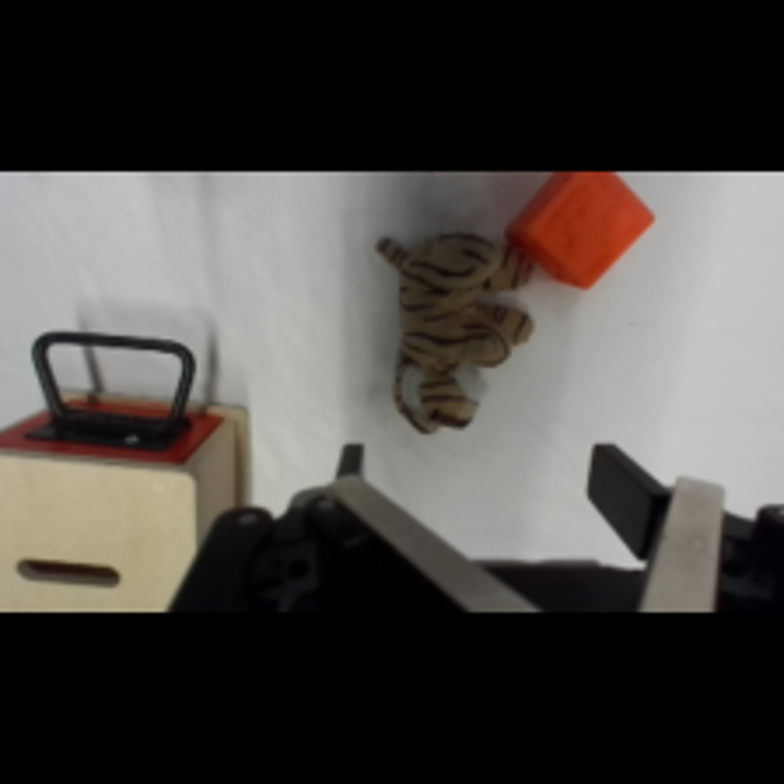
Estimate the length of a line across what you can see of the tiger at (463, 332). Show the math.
True span: about 11.2 cm
Opposite edges: (454, 235), (472, 413)
Span in pixels = sqrt((472 - 454)^2 + (413 - 235)^2) = 179 px
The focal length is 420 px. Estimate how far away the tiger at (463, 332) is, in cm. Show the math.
Depth = focal length * true span / span in pixels = 420 * 11.2 / 179 = 26.3 cm
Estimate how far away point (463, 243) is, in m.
0.235
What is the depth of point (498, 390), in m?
0.330
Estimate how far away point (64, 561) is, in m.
0.261
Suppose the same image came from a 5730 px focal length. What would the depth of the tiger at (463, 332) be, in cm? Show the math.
Depth = focal length * true span / span in pixels = 5730 * 11.2 / 179 = 358.5 cm
